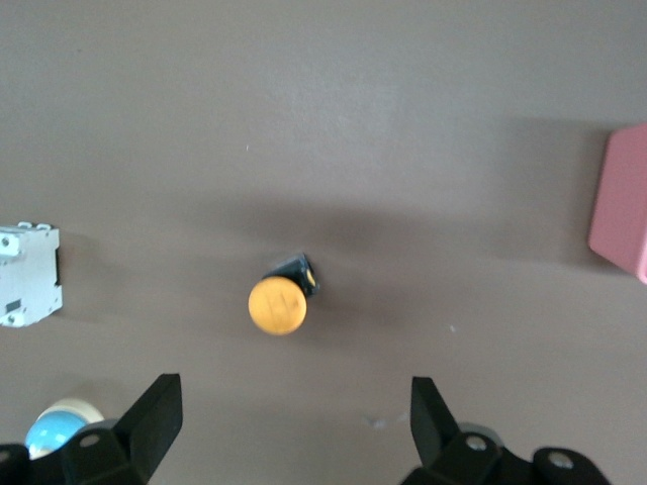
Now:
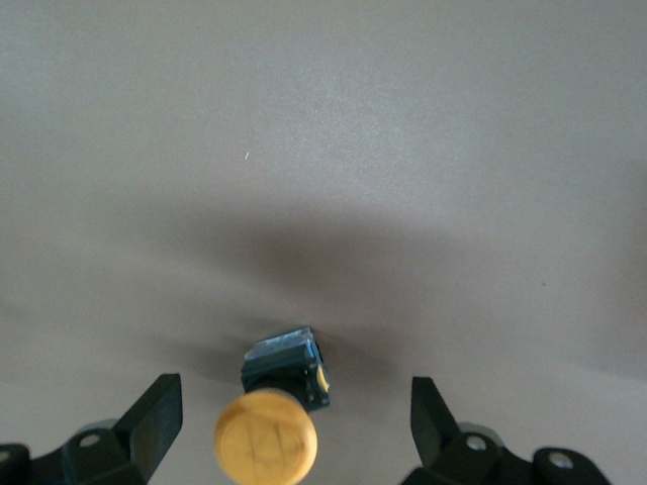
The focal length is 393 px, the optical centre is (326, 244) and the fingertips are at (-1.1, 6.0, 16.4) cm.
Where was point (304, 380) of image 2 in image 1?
[299, 278]
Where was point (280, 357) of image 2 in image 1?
[284, 268]
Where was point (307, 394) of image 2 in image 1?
[302, 287]
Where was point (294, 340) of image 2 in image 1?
[293, 259]
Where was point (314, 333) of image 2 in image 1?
[306, 255]
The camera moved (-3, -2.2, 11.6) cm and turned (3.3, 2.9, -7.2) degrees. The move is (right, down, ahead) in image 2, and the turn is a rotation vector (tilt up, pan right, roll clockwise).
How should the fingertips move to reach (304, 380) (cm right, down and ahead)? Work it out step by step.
Match in image 1: (299, 278)
Lens distortion: small
Without the rotation = (299, 278) rotated by (-3.3, -2.9, 7.2) degrees = (273, 296)
Disparity in y = 296 − 380 = -84 px
Pixels from centre = 296 − 244 = 52 px
Depth = (focal length × move down − pixels from centre × move ahead) ÷ disparity = (393 × (-2.2) − 52 × 11.6) ÷ (-84) = (-864.6 − 603.2) ÷ (-84) = -1467.8 ÷ (-84) = 17.5 cm
Right of the camera = (x − centre x) × depth ÷ focal length = (304 − 326) × 17.5 ÷ 393 = -1.0 cm
Down from the camera = (y − centre y) × depth ÷ focal length = (380 − 244) × 17.5 ÷ 393 = 6.1 cm
From the fingertips = (right, down, depth) − fingertips = (-1.0, 6.1, 17.5) − (-1.1, 6.0, 16.4) = (0.1, 0.1, 1.1) cm
Between the fingers? maybe
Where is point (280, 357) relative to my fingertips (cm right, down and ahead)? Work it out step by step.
Match in image 1: (284, 268)
Lens distortion: small
Without the rotation = (284, 268) rotated by (-3.3, -2.9, 7.2) degrees = (259, 284)
Disparity in y = 284 − 357 = -73 px
Pixels from centre = 284 − 244 = 40 px
Depth = (focal length × move down − pixels from centre × move ahead) ÷ disparity = (393 × (-2.2) − 40 × 11.6) ÷ (-73) = (-864.6 − 464) ÷ (-73) = -1328.6 ÷ (-73) = 18.2 cm
Right of the camera = (x − centre x) × depth ÷ focal length = (280 − 326) × 18.2 ÷ 393 = -2.1 cm
Down from the camera = (y − centre y) × depth ÷ focal length = (357 − 244) × 18.2 ÷ 393 = 5.2 cm
From the fingertips = (right, down, depth) − fingertips = (-2.1, 5.2, 18.2) − (-1.1, 6.0, 16.4) = (-1.0, -0.8, 1.8) cm
Between the fingers? no
